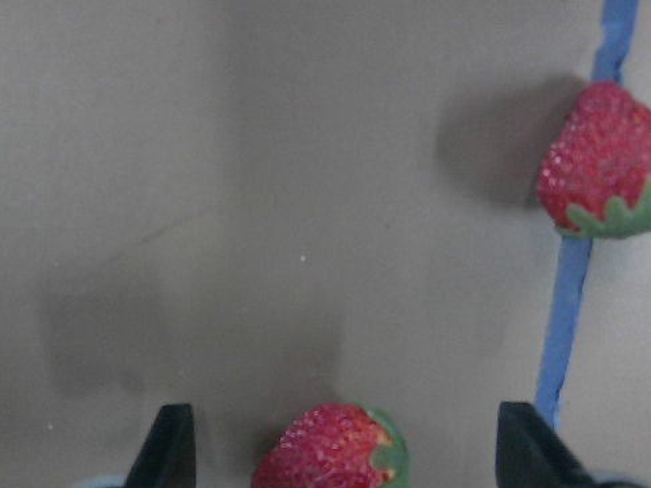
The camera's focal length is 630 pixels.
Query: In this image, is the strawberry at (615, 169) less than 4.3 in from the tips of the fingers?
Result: yes
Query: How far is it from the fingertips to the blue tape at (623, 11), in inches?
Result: Close to 5 in.
